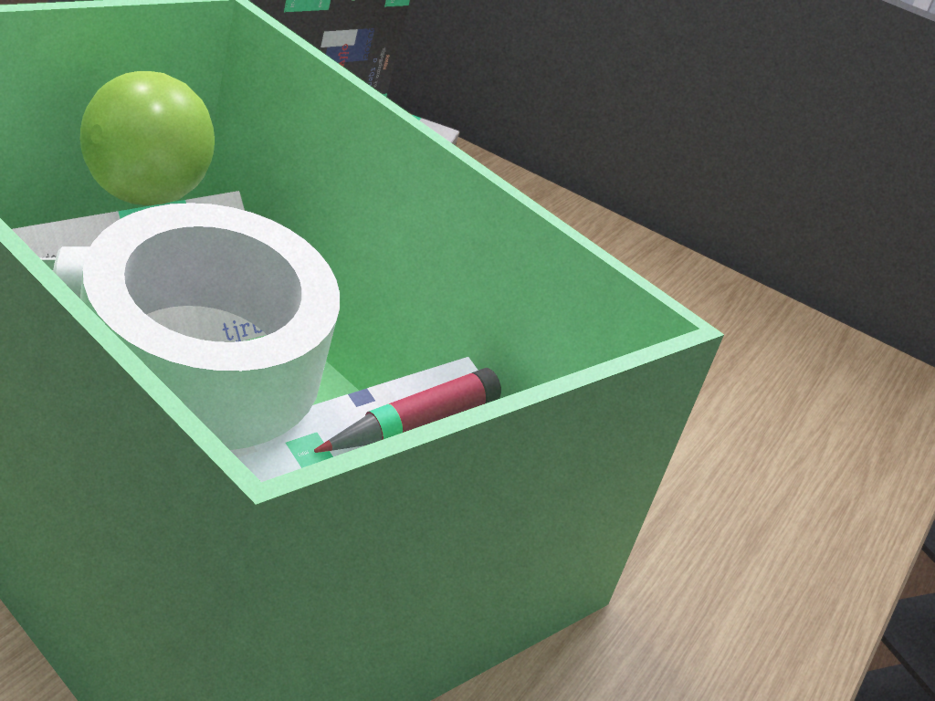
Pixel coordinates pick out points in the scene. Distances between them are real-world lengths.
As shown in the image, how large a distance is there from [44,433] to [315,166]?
0.293m

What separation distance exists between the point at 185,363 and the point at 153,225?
3.46 inches

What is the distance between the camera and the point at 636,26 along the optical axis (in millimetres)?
1048

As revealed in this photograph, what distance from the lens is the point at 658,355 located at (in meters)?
0.579

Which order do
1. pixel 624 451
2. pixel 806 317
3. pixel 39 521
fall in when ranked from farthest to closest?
pixel 806 317 → pixel 624 451 → pixel 39 521

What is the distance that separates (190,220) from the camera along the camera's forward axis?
61.0 centimetres

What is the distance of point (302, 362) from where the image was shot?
0.569m

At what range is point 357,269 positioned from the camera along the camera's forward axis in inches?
30.35

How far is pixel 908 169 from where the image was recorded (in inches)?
38.89

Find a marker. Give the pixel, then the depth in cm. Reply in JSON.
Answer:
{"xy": [418, 410], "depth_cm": 62.2}

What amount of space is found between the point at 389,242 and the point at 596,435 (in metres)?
0.217

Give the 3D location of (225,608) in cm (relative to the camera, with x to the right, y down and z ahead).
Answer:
(-8.3, 8.8, 46.2)

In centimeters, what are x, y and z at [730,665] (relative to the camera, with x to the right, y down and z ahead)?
(13.3, 15.9, 68.4)

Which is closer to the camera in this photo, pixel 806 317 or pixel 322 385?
pixel 322 385

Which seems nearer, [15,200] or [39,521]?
[39,521]

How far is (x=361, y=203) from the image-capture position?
2.479ft

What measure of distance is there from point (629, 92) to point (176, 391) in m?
0.615

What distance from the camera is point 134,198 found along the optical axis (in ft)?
2.363
